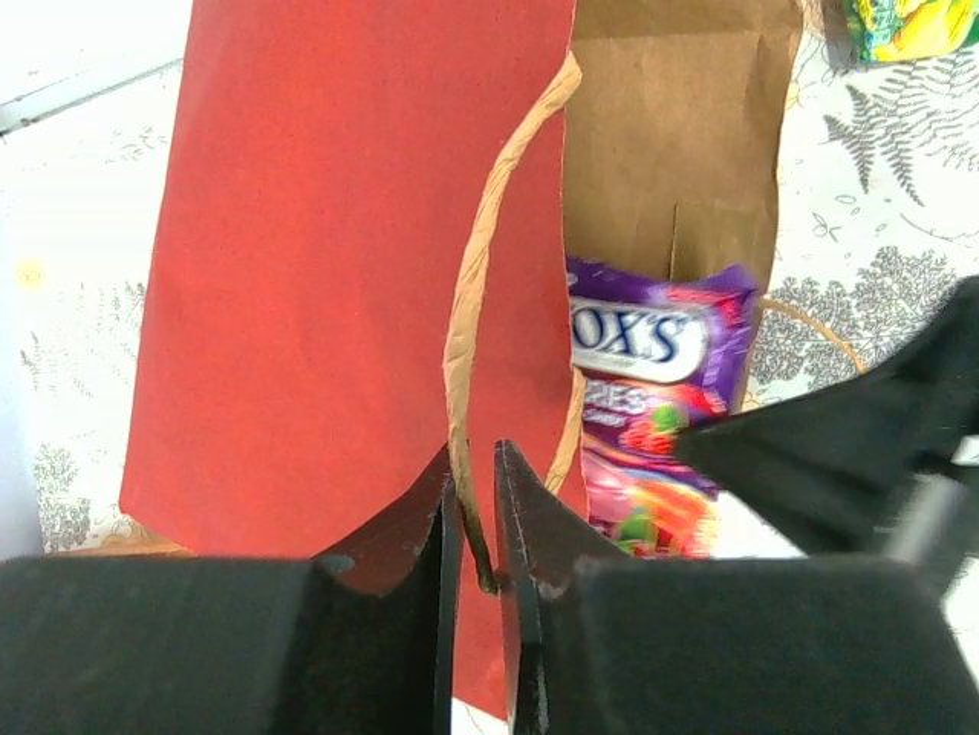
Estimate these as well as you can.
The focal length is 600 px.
The approach depth from the fingertips to the purple packet at (661,348) is about 0.084 m.
Horizontally, the purple packet at (661,348) is offset from the gripper to the right.
In the pointing direction, the distance still to close between the jaws and the green packet at (889,29) is 0.244 m.
Measured sideways from the fingers, the position of the green packet at (889,29) is 0.206 m right.
